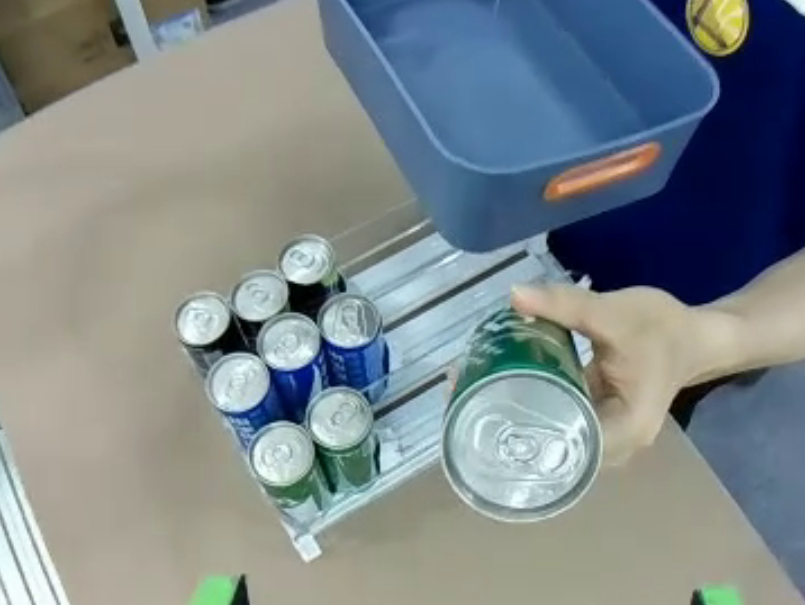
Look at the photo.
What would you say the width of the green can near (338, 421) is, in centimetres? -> about 4.5 cm
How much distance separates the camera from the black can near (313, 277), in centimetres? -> about 69.2 cm
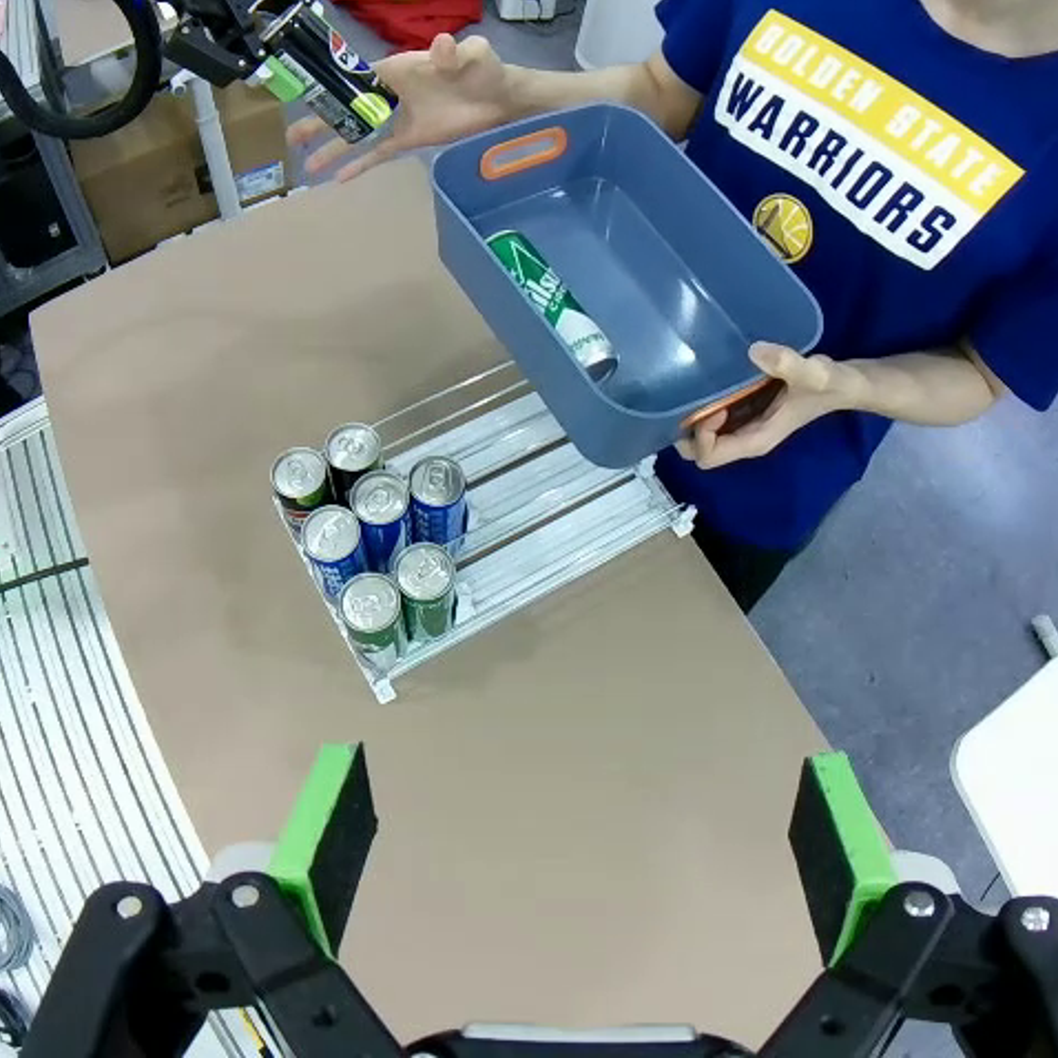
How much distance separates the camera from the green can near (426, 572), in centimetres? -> about 65.7 cm
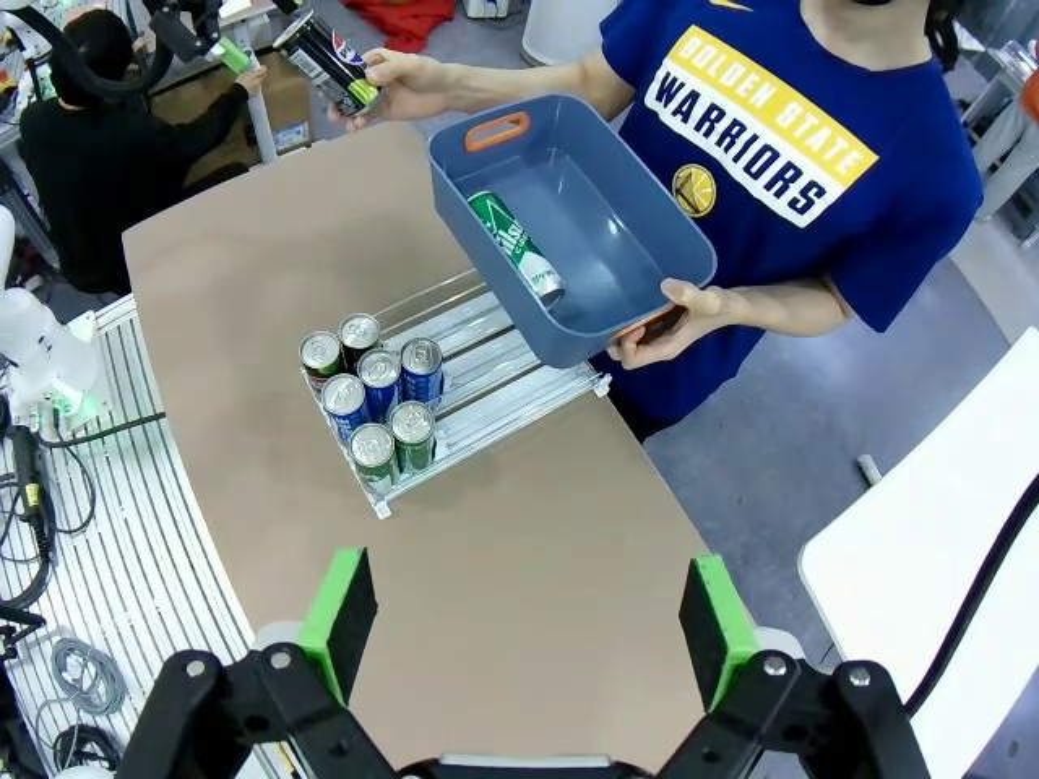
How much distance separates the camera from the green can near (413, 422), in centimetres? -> about 65.7 cm
